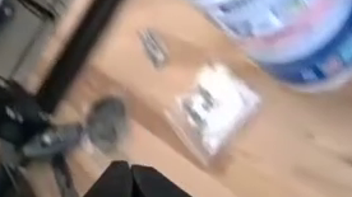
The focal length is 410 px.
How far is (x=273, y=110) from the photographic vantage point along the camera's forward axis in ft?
1.495

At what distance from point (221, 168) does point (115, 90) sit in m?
0.242

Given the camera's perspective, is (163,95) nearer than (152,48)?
Yes

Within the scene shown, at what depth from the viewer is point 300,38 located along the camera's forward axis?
14.19 inches

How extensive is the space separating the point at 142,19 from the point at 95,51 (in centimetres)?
11.1

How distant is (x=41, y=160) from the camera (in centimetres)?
67.8

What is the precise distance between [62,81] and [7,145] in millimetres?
159

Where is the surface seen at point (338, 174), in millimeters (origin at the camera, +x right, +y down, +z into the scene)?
(136, 66, 389)

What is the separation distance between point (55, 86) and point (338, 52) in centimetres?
50.7

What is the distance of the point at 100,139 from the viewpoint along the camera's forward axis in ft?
1.961

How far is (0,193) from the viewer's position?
2.240ft

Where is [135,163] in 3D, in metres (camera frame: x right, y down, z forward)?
(-0.054, 0.085, 0.543)

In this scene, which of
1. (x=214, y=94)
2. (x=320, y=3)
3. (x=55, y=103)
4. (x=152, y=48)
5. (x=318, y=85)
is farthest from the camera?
(x=55, y=103)

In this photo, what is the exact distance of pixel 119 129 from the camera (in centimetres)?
58.5

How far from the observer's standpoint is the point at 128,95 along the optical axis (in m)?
0.612

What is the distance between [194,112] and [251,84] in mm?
70

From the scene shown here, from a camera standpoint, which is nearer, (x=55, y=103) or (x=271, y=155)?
(x=271, y=155)

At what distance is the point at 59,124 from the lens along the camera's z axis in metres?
0.697

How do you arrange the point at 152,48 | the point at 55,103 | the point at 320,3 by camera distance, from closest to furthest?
the point at 320,3 → the point at 152,48 → the point at 55,103

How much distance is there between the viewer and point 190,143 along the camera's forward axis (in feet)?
1.629

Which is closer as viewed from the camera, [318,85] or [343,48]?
[343,48]

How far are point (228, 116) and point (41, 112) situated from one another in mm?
378

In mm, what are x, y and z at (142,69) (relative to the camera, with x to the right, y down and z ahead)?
(-52, -44, 621)
